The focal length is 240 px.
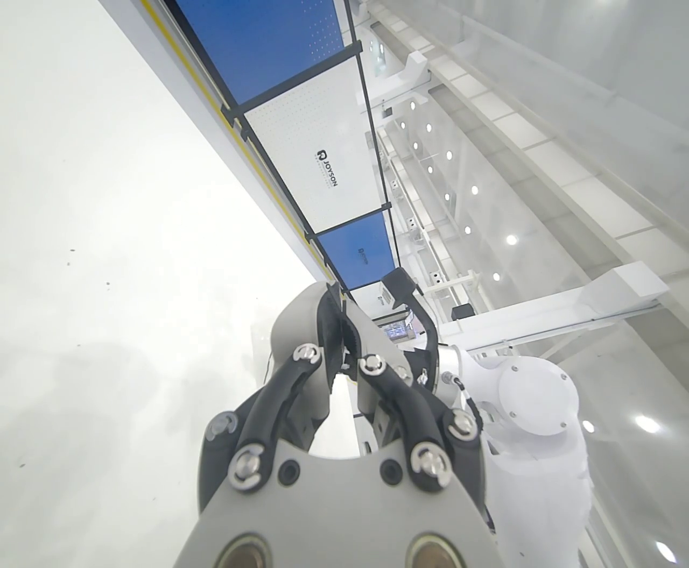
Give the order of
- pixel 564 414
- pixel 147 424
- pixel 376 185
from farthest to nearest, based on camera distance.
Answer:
pixel 376 185
pixel 564 414
pixel 147 424

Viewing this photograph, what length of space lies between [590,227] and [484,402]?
319.9 centimetres

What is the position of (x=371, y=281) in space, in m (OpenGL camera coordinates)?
(0.407, 0.050, -2.630)

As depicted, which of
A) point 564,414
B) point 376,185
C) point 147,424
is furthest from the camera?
point 376,185

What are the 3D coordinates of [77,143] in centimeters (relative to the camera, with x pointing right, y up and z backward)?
(-19.4, 10.8, -18.1)

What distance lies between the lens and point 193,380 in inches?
8.87

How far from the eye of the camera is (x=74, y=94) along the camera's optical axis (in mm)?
187

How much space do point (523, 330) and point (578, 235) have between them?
123.5 centimetres

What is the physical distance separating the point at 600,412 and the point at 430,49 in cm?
574.7

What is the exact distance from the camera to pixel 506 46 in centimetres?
294.9

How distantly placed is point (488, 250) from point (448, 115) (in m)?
2.407

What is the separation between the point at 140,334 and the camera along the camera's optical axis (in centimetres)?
19.1

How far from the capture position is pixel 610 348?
8.370 ft

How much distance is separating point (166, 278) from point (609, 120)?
370.2cm

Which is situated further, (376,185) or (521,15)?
(521,15)

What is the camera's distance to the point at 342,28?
1.130m

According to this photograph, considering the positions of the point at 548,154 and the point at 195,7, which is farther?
the point at 548,154

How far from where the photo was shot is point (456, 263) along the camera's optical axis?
178.56 inches

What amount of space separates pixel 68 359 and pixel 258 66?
5.027ft

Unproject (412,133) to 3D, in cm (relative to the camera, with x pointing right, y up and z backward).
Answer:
(161.5, 320.7, -500.5)

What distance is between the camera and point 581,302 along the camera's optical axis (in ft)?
7.621

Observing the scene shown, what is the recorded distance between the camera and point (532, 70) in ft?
8.981

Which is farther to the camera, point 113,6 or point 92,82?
point 113,6
